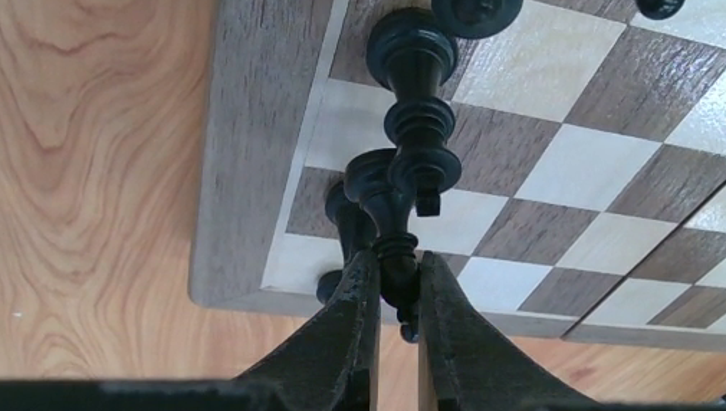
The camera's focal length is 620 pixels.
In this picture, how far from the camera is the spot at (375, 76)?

approximately 13.3 centimetres

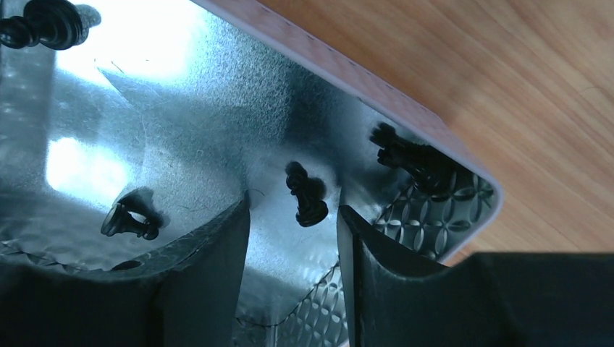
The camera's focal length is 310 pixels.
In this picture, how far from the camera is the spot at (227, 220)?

approximately 11.9 centimetres

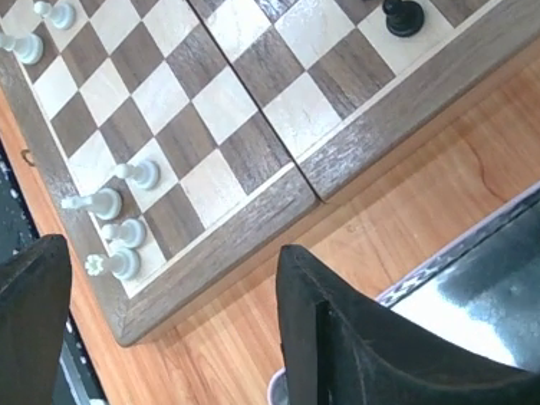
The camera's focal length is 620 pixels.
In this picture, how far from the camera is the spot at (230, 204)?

approximately 30.5 centimetres

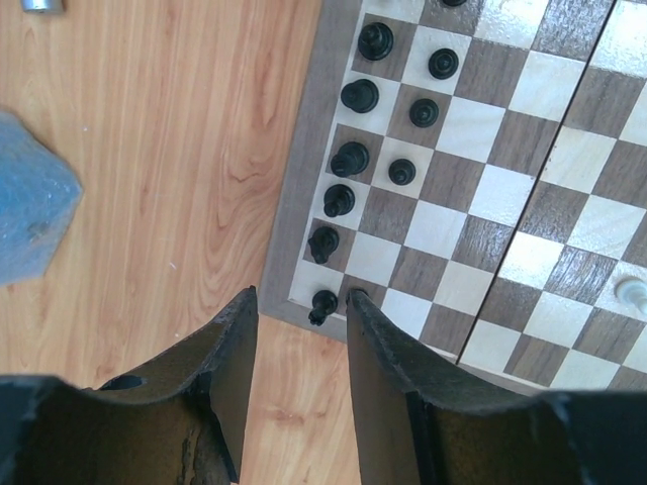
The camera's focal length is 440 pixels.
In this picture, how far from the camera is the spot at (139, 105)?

approximately 31.6 centimetres

